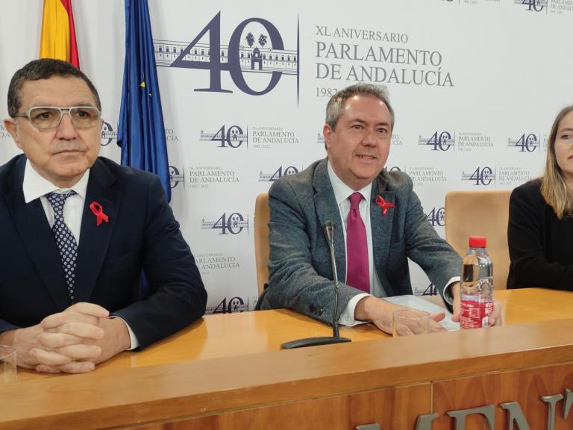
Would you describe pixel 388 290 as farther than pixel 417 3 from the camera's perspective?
No

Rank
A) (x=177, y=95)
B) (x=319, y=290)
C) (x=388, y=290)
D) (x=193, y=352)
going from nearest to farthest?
(x=193, y=352) < (x=319, y=290) < (x=388, y=290) < (x=177, y=95)

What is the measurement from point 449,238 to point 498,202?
1.02 feet

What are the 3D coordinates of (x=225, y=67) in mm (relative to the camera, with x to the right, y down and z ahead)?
(-364, -887, 3438)

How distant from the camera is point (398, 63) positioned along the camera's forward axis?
149 inches

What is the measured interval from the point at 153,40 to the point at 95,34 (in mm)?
315

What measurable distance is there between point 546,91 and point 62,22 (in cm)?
328

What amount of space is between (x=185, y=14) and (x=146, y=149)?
32.6 inches

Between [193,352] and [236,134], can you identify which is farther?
[236,134]

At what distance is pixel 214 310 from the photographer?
3.62m

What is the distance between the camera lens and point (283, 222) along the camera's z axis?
1.97m

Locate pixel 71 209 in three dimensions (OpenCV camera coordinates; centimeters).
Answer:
(-63, -2, 170)

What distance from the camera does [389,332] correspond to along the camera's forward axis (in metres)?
1.49

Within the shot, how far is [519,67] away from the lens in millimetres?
4029

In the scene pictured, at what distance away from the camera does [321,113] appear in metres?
3.65

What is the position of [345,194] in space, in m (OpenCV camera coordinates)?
(0.22, -0.08, 2.11)

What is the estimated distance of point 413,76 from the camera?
12.6 feet

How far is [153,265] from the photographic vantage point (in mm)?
1751

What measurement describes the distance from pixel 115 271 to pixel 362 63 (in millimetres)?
2545

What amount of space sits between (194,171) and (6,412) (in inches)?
113

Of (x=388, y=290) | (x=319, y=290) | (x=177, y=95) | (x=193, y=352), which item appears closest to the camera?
(x=193, y=352)

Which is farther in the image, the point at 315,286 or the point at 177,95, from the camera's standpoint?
the point at 177,95

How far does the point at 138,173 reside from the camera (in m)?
1.87
